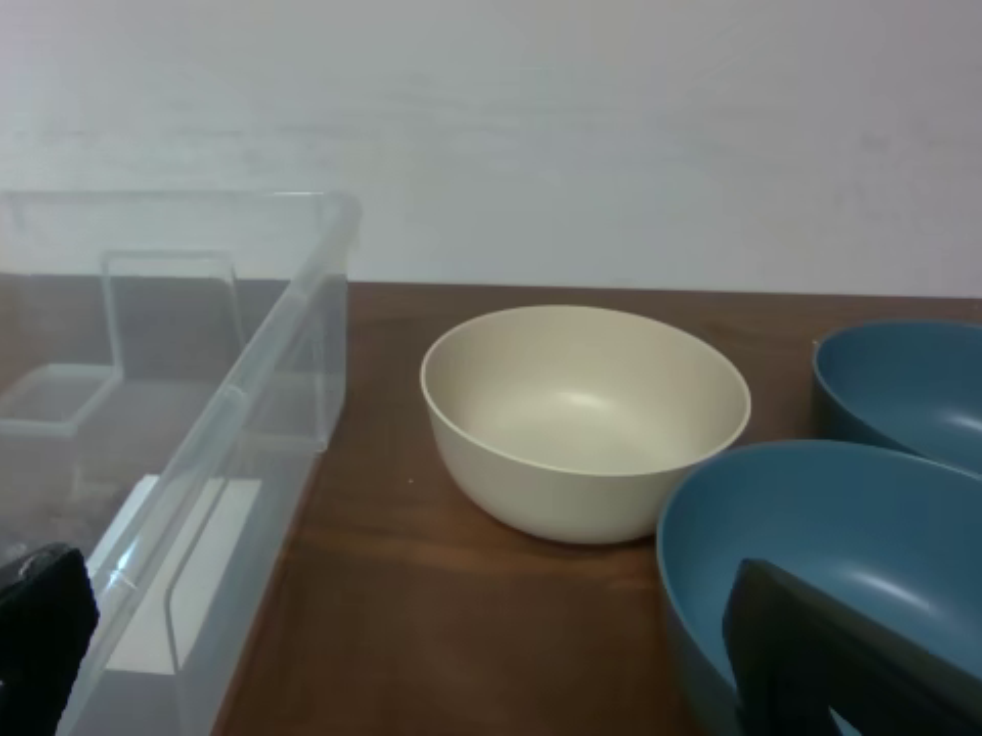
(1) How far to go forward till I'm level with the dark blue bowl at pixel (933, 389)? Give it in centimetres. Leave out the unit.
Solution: 28.5
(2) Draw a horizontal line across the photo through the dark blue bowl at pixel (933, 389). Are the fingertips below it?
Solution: yes
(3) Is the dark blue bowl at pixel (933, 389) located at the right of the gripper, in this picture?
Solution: yes
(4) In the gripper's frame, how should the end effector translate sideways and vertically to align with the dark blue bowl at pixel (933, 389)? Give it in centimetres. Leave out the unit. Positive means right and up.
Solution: [32.1, -10.7]
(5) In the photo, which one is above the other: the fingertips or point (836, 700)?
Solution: the fingertips
